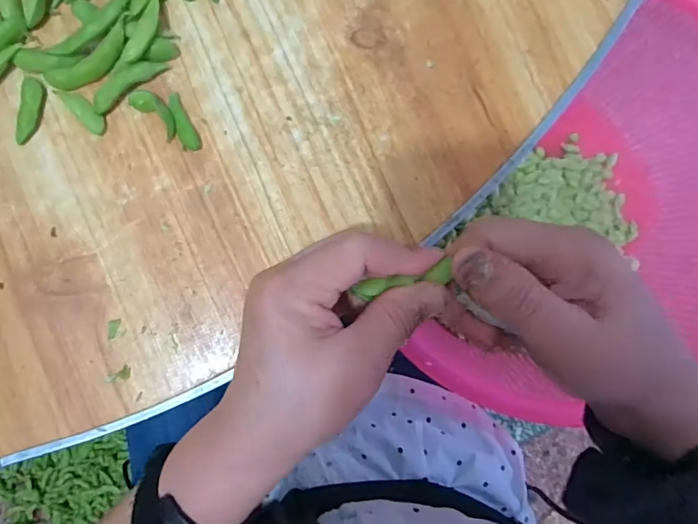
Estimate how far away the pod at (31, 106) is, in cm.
28.5
